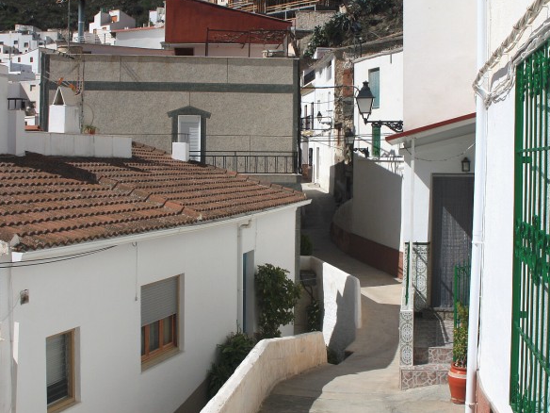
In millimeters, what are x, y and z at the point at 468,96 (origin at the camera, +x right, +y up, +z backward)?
(4098, 2325, -16034)

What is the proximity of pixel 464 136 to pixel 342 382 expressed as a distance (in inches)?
200

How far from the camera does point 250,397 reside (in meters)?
10.1

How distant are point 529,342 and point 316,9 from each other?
57.3 meters

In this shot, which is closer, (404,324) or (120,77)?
(404,324)

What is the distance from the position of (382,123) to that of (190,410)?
786 cm

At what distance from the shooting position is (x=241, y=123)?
2309 cm

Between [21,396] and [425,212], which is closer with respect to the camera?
[21,396]

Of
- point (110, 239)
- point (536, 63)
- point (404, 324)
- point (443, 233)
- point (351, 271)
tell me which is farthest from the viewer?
point (351, 271)

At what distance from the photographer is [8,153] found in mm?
12921

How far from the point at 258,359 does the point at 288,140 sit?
42.7ft

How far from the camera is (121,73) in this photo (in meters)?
23.1

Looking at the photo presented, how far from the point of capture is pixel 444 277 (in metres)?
13.8

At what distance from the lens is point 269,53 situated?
26.2m

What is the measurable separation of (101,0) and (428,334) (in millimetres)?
73010

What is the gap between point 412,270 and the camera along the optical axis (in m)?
13.9

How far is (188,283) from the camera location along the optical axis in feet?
39.8

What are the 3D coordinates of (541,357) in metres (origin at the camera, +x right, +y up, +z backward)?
(1.53, -0.87, -4.42)

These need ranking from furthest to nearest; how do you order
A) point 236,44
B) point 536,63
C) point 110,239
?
point 236,44
point 110,239
point 536,63

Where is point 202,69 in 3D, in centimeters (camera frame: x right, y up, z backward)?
(-221, 420, -2311)

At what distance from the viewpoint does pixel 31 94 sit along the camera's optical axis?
5674cm

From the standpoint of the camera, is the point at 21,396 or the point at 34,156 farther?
the point at 34,156

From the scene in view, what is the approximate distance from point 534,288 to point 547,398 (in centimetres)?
73
